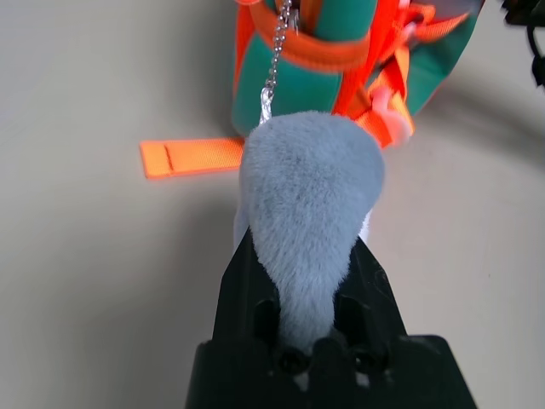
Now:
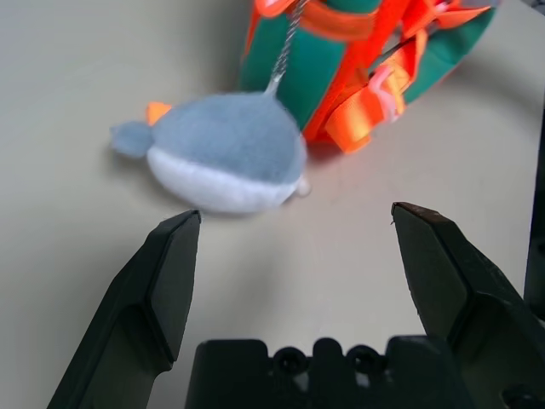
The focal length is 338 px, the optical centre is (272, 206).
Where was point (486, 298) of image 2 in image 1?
on the gripper
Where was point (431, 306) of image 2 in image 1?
on the gripper
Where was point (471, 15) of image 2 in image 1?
moved
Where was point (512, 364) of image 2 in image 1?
on the gripper
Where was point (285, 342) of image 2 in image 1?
hidden
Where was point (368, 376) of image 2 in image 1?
on the gripper
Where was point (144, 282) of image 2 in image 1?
on the gripper
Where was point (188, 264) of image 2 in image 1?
on the gripper
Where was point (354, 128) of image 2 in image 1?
hidden
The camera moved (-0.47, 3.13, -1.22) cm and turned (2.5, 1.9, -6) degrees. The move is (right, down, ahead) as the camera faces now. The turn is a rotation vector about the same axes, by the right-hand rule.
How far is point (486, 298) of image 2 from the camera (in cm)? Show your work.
In image 1: it moves with the camera, so can't triangulate
Estimated depth ≈ 7.5 cm
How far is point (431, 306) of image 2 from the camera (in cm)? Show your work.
In image 1: it moves with the camera, so can't triangulate
Estimated depth ≈ 9.4 cm
